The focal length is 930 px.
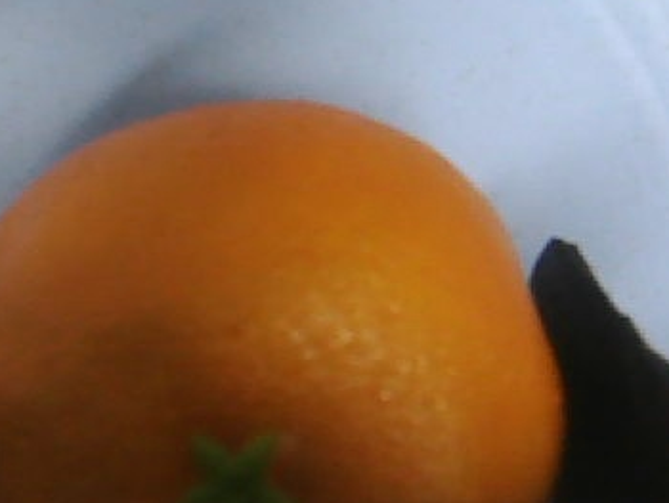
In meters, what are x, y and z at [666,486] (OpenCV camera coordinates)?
(0.029, 0.020, 0.089)

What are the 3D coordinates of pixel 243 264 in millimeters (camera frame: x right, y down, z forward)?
(-8, 1, 85)

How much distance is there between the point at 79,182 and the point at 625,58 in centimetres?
10.5

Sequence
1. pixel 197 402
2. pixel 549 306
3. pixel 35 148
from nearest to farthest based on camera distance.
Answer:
pixel 197 402 < pixel 549 306 < pixel 35 148

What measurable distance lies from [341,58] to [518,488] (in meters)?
0.085

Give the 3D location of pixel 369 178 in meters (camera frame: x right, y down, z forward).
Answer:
(0.004, -0.007, 0.095)

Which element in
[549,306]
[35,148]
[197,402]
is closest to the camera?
[197,402]

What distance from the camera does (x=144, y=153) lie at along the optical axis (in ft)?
0.314

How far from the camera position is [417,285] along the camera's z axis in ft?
0.292

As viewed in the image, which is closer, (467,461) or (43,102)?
(467,461)

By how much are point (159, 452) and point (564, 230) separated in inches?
3.95

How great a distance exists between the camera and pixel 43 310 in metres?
0.087

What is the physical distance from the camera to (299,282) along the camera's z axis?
0.085m

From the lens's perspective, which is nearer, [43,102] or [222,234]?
[222,234]

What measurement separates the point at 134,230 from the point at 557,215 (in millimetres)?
95

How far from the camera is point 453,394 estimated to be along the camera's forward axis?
3.46 inches

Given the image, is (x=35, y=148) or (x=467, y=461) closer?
(x=467, y=461)

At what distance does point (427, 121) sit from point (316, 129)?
6.3 cm

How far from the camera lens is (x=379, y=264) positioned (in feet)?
0.289

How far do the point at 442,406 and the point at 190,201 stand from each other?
1.17 inches

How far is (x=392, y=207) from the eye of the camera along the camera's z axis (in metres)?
0.093

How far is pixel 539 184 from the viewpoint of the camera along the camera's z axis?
0.163 m

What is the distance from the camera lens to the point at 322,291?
8.5 centimetres
